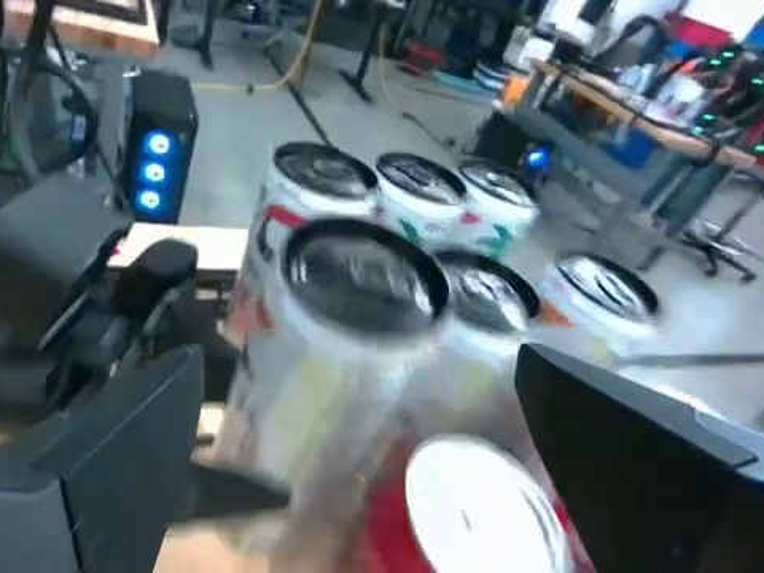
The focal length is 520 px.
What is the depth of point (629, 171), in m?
3.01
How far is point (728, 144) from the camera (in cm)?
288.0
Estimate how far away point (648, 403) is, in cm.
7.7
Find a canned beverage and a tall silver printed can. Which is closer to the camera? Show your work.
Canned beverage: at (424, 191), depth ≈ 27.6 cm
Tall silver printed can: at (343, 347), depth ≈ 14.9 cm
Depths: 14.9 < 27.6
Closer to the camera: tall silver printed can
